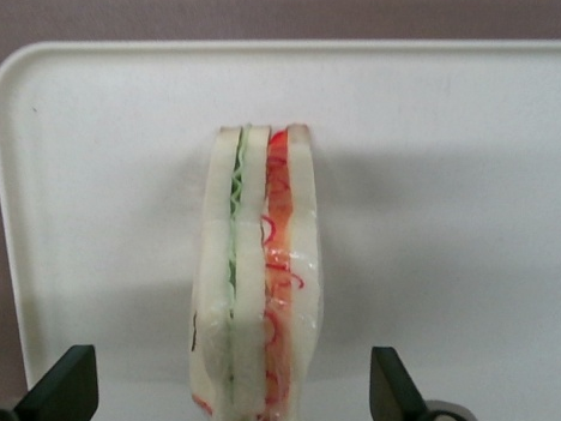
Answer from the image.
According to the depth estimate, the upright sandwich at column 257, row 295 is 177 mm from the camera.
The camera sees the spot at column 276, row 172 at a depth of 219 mm.
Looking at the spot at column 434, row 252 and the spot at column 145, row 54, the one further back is the spot at column 434, row 252.
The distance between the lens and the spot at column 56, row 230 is 250 mm.
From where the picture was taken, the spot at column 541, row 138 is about 255 mm away.
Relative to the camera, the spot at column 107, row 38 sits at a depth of 230 mm.
